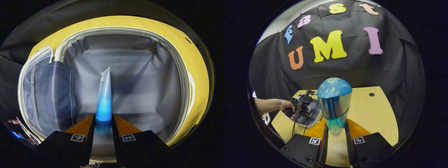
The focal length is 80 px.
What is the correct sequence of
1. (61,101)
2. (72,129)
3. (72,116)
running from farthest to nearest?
(72,116) → (61,101) → (72,129)

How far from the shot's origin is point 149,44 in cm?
12.3

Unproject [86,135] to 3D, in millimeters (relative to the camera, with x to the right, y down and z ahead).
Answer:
(-29, 71, 66)

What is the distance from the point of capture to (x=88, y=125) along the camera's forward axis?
0.305 feet

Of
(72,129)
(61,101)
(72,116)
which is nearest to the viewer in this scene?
(72,129)

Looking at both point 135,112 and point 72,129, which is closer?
point 72,129

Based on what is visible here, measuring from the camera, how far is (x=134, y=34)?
0.11 metres

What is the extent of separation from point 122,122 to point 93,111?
0.219 feet

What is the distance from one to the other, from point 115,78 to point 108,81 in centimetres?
2.4

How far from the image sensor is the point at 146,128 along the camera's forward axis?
13.4cm

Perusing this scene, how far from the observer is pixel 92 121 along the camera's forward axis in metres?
0.11

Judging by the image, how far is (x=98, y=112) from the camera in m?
0.12

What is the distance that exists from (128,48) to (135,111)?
15.9 centimetres

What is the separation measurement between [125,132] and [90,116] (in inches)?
3.05

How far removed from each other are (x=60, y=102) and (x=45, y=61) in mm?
134

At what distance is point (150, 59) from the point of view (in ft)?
0.48

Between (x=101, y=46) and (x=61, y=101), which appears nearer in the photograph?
(x=61, y=101)

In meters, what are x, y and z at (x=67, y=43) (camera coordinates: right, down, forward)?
(-0.081, -0.089, 0.101)

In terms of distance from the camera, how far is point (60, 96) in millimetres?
99

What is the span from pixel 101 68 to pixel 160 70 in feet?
0.43

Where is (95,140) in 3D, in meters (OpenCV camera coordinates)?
(-0.035, 0.160, 0.128)

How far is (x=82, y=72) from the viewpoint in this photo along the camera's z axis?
0.15 m
